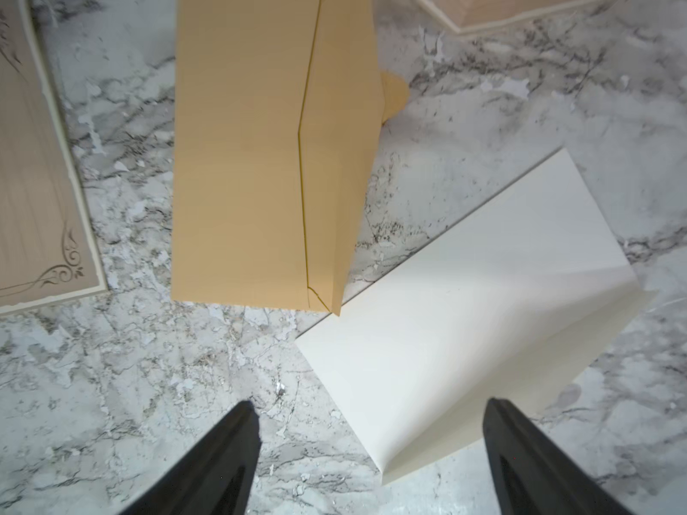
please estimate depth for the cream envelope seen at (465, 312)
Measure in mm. 194 millimeters.
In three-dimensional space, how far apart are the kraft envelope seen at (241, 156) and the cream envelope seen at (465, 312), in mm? 181 millimeters.
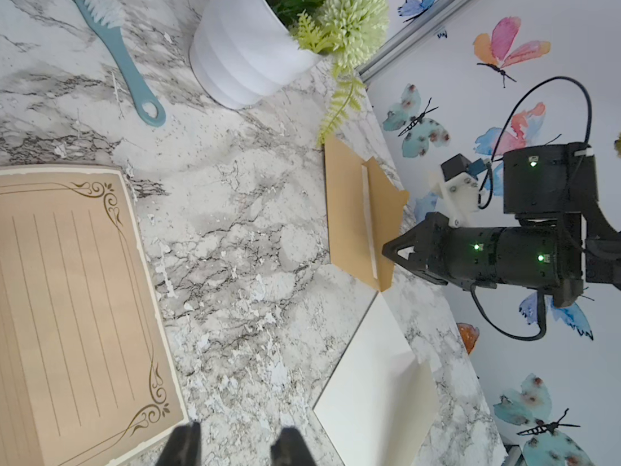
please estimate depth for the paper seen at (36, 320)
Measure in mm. 200 millimeters.
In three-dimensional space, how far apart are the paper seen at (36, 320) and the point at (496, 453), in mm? 707 millimeters.
